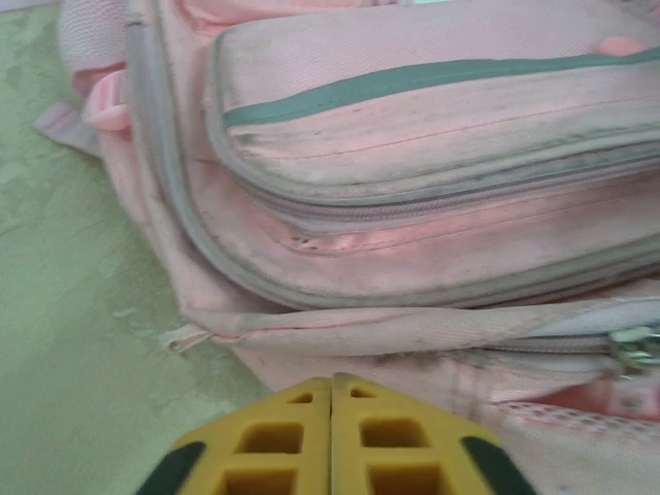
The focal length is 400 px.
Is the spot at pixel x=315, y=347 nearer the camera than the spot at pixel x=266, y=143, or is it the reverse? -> The spot at pixel x=315, y=347.
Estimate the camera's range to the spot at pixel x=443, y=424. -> 68 mm.
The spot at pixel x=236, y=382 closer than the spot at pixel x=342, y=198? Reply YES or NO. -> NO.
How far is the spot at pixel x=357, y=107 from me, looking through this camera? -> 153 mm.
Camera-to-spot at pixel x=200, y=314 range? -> 132 mm.
